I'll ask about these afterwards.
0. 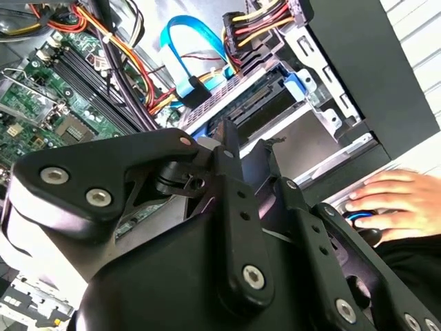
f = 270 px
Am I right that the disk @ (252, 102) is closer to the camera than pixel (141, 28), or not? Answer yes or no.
Yes.

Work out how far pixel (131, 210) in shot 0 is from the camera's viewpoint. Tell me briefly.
3.9 in from the camera.

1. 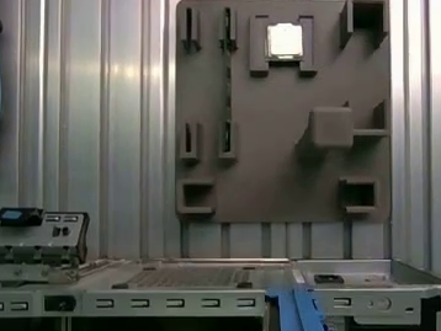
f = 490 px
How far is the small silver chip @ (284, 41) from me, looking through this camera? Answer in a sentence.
I'd estimate 18.3 in.

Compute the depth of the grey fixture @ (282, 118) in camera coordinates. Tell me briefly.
About 18.5 in from the camera.

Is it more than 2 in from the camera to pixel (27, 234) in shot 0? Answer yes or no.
Yes.

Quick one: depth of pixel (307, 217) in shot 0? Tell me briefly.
3.8 in.

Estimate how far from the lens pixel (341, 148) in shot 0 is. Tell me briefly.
About 7.9 in.

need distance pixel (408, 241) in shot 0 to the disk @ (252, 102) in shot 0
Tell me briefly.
Estimated: 29.3 in.

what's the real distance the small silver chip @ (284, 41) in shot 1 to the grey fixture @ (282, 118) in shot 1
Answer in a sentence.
That's roughly 2.9 in.

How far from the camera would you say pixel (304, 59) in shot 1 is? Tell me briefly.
18.2 in from the camera.

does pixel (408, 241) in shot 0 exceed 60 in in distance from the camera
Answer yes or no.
No.

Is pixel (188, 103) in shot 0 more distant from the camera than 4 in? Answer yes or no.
Yes.

